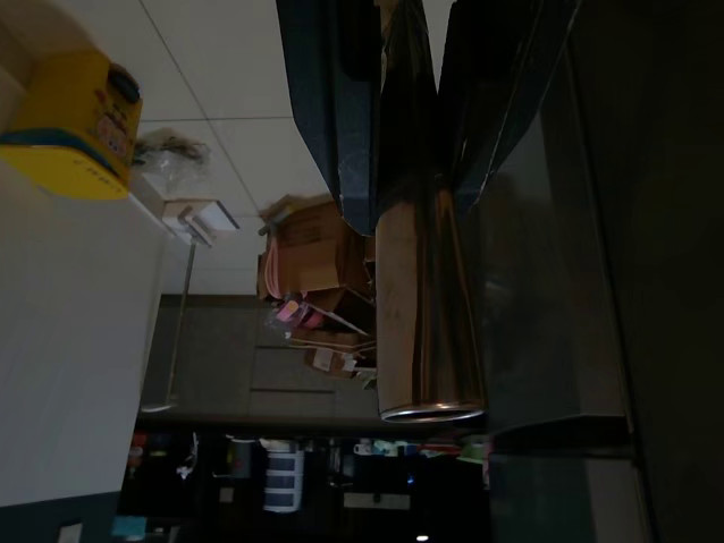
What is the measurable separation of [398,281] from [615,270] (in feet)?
1.87

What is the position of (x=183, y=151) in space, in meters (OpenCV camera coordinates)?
(-0.523, -0.351, 1.317)

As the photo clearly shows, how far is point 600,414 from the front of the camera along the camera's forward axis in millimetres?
487

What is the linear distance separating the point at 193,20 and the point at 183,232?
2.875ft

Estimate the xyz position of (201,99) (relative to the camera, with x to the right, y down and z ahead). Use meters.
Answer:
(-0.415, -0.444, 1.164)

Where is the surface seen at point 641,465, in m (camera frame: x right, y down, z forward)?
(0.293, 0.204, 0.465)

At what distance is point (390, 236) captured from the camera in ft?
0.25

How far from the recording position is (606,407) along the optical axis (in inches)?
19.28

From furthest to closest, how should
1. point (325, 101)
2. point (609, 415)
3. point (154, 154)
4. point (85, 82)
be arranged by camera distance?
point (154, 154), point (85, 82), point (609, 415), point (325, 101)

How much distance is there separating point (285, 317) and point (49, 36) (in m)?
0.96

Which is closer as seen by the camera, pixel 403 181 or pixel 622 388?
pixel 403 181

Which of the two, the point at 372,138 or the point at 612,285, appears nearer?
the point at 372,138

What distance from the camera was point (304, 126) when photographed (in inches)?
2.78

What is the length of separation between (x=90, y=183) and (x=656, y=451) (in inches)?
45.75

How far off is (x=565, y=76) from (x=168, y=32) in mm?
815

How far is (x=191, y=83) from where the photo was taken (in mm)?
1113

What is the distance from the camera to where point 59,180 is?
1027 mm

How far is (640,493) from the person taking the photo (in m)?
0.46

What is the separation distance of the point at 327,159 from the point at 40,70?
127.2cm

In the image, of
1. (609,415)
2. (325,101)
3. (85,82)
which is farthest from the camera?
(85,82)

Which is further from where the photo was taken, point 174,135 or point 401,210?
point 174,135

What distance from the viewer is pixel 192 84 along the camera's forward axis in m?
1.12

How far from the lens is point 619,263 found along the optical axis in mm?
555
